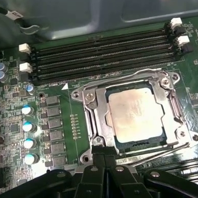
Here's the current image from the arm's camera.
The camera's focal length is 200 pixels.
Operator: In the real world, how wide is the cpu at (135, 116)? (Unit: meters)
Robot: 0.045 meters
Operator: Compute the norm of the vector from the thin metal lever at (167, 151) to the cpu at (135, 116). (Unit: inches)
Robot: 1.5 inches
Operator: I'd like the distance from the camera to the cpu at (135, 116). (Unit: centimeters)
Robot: 17.3 centimeters
